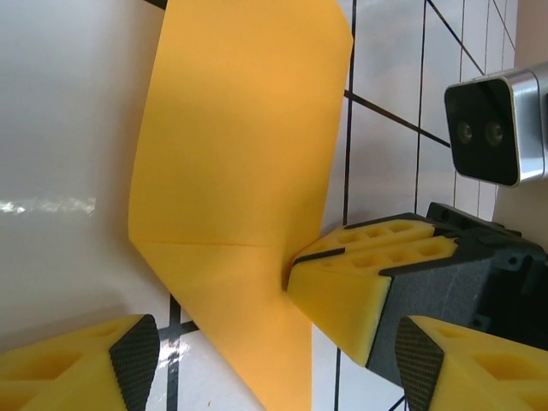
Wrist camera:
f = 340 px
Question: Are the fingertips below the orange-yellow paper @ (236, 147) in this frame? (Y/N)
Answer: Y

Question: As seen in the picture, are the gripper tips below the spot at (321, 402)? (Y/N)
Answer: N

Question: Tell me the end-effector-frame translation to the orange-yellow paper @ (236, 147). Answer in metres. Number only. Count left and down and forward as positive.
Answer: (0.014, -0.039, 0.043)

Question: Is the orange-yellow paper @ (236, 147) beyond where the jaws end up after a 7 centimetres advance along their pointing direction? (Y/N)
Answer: N

